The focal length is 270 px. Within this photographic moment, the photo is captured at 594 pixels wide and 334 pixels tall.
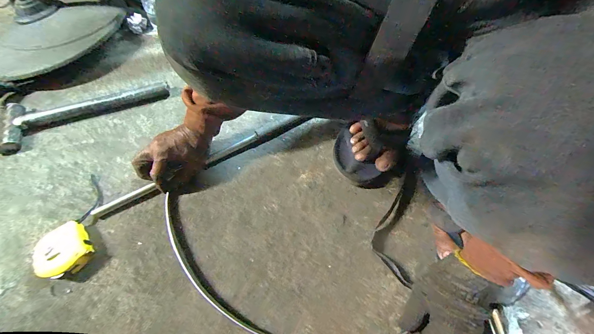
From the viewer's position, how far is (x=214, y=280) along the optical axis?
396 millimetres

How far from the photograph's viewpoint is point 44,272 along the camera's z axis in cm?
37.4

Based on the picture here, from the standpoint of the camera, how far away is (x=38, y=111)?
1.714 feet

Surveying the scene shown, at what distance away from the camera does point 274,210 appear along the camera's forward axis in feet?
1.492

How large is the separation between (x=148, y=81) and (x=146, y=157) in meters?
0.242

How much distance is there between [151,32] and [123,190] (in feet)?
1.368

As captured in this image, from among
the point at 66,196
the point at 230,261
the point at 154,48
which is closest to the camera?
the point at 230,261

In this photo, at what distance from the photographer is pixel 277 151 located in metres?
0.508

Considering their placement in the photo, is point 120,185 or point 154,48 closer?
point 120,185

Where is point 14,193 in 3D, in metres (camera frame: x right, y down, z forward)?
(-0.497, 0.046, 0.469)

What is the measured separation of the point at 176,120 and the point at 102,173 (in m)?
0.165

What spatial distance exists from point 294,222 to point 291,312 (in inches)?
5.21

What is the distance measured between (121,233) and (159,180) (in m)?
0.104

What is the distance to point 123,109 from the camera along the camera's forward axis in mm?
547

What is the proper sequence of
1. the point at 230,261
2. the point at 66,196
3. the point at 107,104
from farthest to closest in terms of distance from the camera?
the point at 107,104 > the point at 66,196 > the point at 230,261

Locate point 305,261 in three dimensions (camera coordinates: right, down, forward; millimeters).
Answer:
(13, 149, 417)

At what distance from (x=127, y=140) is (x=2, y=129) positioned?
215 millimetres

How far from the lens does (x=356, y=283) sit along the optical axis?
0.407 metres

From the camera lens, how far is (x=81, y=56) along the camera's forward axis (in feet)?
1.821

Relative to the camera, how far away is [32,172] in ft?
1.602

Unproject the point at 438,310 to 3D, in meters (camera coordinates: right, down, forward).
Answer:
(0.168, 0.170, 0.316)

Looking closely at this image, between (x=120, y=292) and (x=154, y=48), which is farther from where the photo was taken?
(x=154, y=48)

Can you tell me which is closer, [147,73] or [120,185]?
[120,185]
